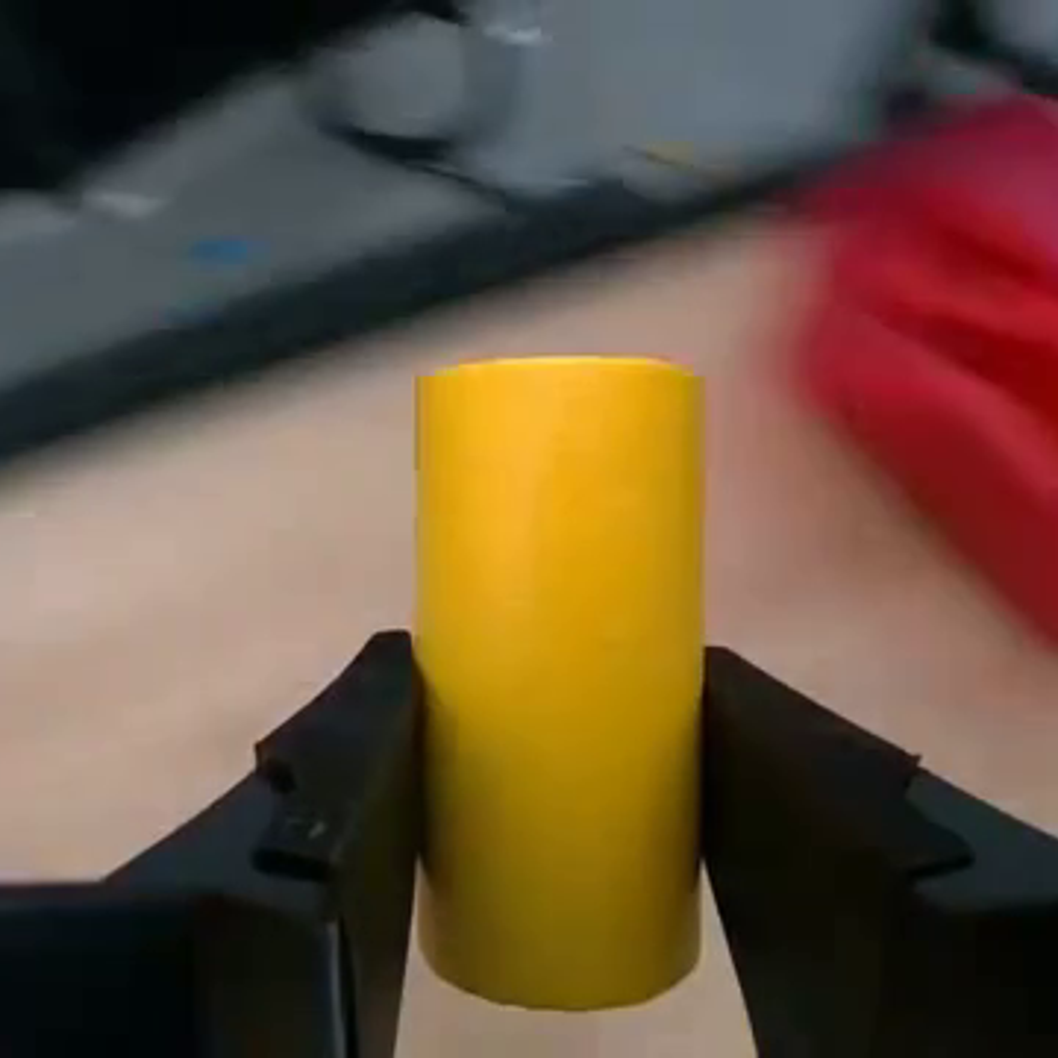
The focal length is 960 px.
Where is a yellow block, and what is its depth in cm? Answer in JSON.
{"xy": [559, 636], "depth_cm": 8.6}
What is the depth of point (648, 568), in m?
0.09
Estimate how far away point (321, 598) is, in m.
0.33
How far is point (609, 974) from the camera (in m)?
0.09
